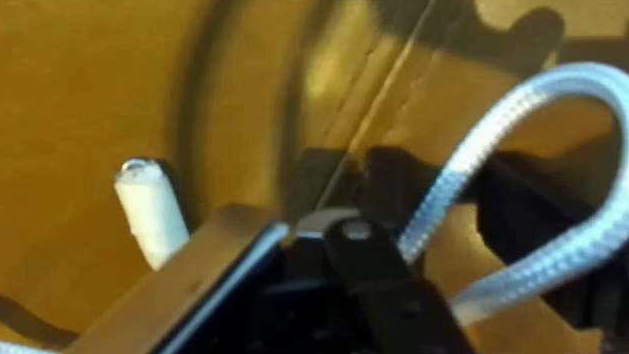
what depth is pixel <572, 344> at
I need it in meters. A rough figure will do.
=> 0.19 meters
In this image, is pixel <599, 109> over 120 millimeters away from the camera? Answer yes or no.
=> yes
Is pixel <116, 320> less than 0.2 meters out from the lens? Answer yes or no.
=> yes
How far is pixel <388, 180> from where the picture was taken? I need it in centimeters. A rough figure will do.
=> 17 centimeters
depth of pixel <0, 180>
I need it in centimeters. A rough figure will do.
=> 17 centimeters
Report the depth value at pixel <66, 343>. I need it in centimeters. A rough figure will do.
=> 19 centimeters
